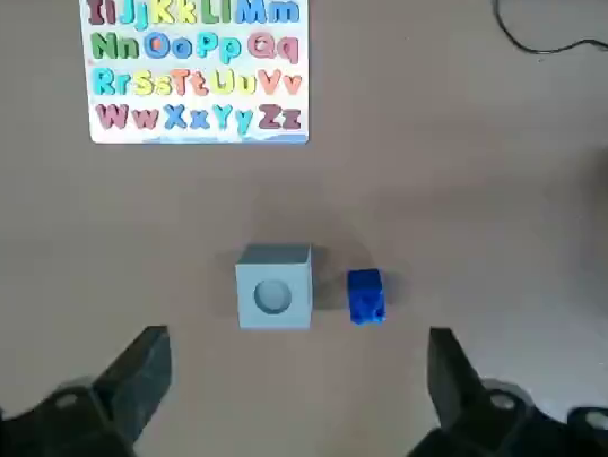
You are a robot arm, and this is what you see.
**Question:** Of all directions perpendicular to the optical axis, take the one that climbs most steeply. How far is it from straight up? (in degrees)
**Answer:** 74

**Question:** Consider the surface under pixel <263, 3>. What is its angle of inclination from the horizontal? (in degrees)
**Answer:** 0

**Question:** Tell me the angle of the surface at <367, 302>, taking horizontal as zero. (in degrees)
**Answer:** 49

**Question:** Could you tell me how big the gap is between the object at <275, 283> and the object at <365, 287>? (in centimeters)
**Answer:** 5

